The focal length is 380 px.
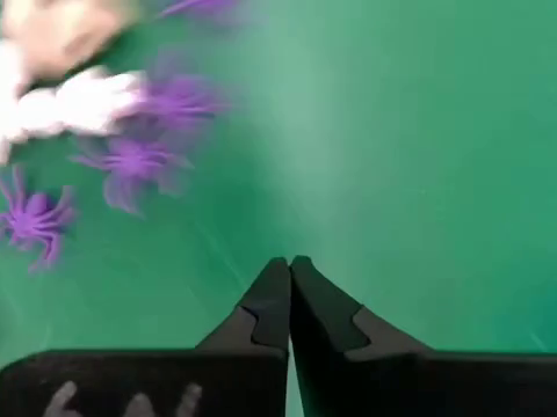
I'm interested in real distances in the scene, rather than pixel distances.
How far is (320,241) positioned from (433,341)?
0.058 metres

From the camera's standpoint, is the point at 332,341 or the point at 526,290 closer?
the point at 332,341

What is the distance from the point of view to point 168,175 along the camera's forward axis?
0.127 m

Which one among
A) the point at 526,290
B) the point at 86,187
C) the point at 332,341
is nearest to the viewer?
the point at 332,341

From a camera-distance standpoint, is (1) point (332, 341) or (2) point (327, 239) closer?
(1) point (332, 341)

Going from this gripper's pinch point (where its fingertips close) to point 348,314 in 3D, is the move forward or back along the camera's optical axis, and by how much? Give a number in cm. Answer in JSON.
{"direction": "back", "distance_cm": 3.7}

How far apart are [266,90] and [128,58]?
4.7cm

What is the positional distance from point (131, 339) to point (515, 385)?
12.3cm

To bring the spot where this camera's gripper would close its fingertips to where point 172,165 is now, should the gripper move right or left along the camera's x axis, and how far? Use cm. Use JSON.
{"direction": "left", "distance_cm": 4.0}

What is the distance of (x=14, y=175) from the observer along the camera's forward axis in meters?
0.121

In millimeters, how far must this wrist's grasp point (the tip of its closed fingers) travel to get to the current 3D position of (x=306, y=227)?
29

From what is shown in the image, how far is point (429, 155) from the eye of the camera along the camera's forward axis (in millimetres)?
139

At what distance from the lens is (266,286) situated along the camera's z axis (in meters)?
0.084

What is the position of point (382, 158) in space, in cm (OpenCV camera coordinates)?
(3.7, -1.8, 13.7)

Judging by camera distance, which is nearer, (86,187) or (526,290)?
(86,187)

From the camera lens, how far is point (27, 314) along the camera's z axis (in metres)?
0.125

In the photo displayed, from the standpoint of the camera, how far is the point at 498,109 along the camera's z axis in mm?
141

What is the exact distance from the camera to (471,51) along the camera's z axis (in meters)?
0.138

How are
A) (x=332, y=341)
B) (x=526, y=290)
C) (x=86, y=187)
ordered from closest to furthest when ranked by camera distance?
(x=332, y=341)
(x=86, y=187)
(x=526, y=290)

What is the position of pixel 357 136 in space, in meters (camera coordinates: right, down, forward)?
(0.028, -0.025, 0.135)

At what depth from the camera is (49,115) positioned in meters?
0.115

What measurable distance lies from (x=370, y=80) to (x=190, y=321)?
106mm

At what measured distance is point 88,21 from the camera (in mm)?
111

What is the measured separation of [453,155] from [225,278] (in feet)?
0.303

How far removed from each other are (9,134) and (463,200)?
6.15 inches

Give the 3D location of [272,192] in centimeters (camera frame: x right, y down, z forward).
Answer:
(-0.2, -0.5, 13.3)

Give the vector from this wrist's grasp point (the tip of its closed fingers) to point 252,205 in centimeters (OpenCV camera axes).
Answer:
(-1.3, -2.0, 2.3)
